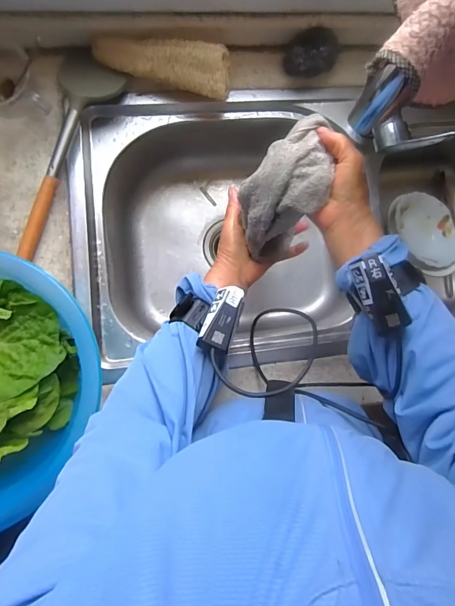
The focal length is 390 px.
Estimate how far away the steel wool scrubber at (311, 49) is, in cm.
60.3
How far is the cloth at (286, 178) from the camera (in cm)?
45.3
